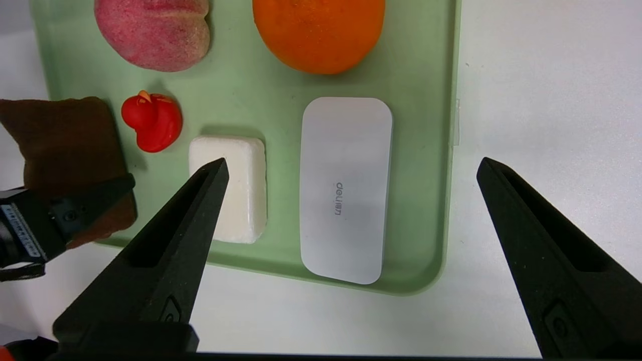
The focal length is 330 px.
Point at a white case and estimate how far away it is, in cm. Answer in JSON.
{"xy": [346, 187], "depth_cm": 22.0}
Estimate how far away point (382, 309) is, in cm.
26.0
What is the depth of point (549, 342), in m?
0.083
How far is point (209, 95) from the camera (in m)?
0.278
